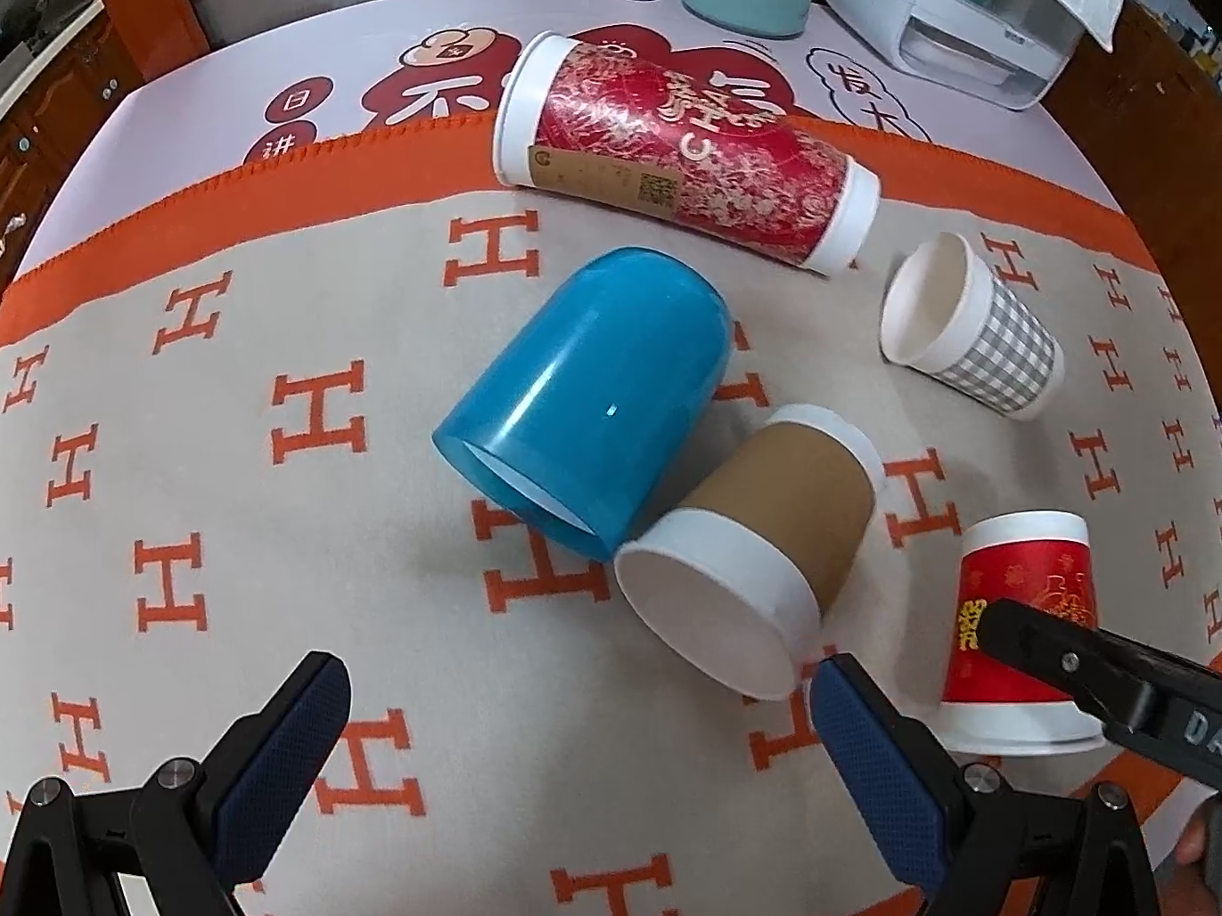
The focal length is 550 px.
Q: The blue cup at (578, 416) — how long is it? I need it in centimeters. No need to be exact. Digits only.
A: 11
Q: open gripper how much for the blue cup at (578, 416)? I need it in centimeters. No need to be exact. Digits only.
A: 6
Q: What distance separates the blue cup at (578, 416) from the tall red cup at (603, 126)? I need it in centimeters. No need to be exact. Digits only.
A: 13
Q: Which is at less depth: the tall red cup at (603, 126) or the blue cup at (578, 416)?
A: blue cup
